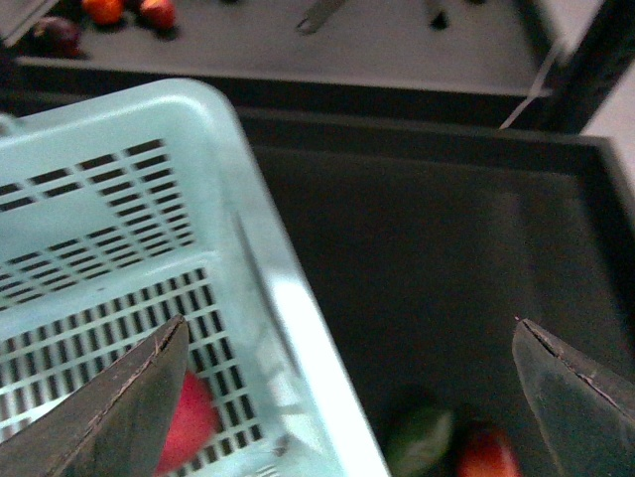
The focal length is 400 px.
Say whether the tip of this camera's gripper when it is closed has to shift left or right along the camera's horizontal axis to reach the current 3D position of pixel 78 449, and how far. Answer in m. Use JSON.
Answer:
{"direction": "left", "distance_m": 0.045}

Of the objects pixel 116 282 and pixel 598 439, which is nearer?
pixel 598 439

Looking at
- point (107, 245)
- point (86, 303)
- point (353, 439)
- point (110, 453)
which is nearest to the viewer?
point (110, 453)

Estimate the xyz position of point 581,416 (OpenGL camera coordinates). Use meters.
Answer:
(0.052, -0.034, -0.077)

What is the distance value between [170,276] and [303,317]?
0.24 meters

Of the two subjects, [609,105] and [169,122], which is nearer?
[169,122]

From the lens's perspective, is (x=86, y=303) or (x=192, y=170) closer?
(x=192, y=170)

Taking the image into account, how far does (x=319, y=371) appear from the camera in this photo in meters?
0.17

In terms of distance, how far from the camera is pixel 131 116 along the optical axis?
23.5 centimetres

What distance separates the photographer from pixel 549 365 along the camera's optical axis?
0.09 meters

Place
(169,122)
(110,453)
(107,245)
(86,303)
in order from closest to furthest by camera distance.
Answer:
(110,453) → (169,122) → (107,245) → (86,303)

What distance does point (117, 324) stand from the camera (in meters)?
0.37

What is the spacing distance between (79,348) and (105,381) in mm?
355

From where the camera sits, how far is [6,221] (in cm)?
25.2

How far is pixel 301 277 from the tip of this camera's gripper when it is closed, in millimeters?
94

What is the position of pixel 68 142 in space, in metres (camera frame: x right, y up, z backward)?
(-0.146, 0.059, -0.230)

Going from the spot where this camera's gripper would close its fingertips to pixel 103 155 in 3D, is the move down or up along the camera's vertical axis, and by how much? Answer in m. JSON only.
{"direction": "up", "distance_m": 0.077}

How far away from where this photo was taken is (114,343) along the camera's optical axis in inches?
14.34

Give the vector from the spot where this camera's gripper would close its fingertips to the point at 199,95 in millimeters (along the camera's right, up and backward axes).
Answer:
(-79, 112, -139)

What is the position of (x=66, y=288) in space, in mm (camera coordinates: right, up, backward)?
(-232, -42, -363)

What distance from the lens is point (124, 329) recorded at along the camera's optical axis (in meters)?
0.38

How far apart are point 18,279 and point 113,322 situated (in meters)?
0.09

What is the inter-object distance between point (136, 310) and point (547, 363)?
0.37 m

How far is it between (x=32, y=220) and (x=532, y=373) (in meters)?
0.30

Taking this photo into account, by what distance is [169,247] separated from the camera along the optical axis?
37.8cm

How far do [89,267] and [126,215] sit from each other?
8.4 centimetres

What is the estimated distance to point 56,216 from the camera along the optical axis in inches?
10.55
